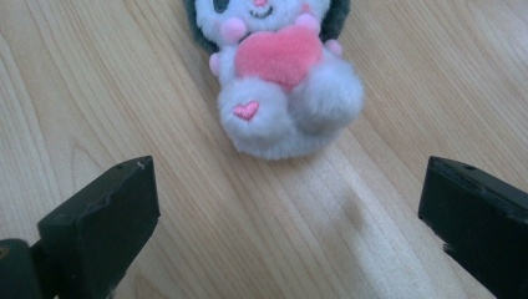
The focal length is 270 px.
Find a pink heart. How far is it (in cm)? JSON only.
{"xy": [279, 54], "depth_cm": 9.1}
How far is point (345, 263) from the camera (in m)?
0.120
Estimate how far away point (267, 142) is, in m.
0.096
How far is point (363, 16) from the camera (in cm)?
15.8
